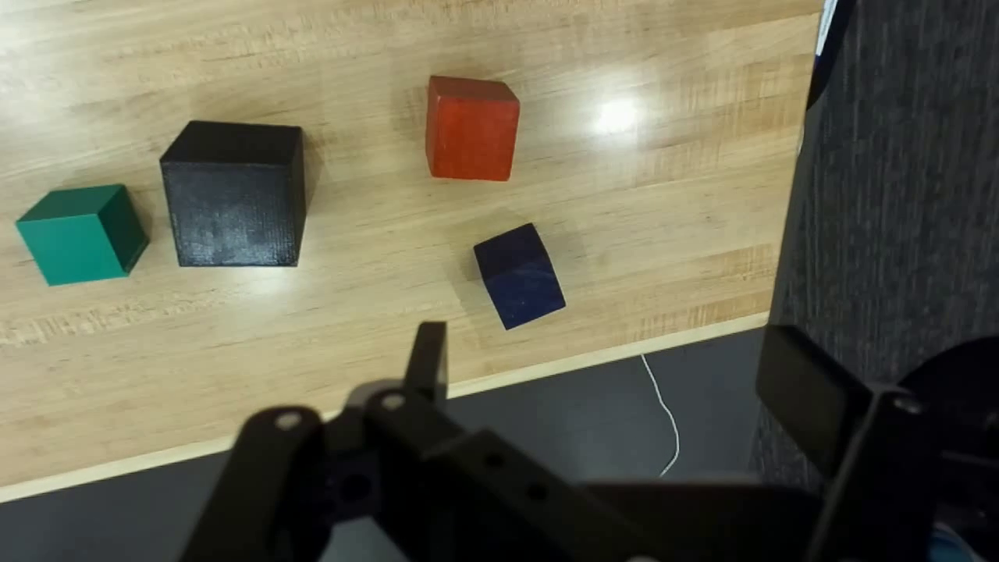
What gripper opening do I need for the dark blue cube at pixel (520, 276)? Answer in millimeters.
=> roughly 50 millimeters
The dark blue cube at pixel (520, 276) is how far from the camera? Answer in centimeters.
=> roughly 40.9 centimeters
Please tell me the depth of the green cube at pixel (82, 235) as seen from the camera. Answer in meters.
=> roughly 0.336 meters
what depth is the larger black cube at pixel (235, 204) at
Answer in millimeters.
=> roughly 316 millimeters
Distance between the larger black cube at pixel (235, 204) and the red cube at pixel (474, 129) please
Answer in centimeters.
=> roughly 14.1 centimeters
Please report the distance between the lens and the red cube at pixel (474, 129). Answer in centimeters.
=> roughly 33.8 centimeters
